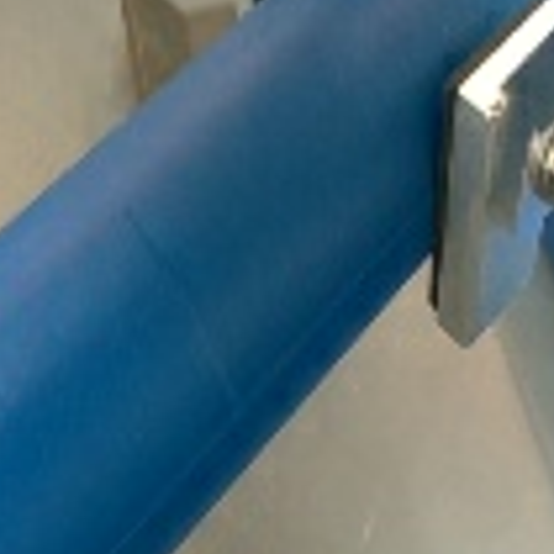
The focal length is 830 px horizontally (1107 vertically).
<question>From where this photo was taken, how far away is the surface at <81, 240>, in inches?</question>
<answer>4.1 in.</answer>
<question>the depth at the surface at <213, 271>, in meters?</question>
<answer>The surface at <213, 271> sits about 0.104 m away.</answer>
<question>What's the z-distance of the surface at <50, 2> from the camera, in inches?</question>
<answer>18.1 in, roughly.</answer>
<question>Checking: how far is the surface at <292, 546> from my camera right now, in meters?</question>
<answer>I'd estimate 0.295 m.</answer>
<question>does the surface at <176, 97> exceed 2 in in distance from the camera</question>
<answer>yep</answer>
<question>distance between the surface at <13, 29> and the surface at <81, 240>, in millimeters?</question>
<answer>About 376 mm.</answer>
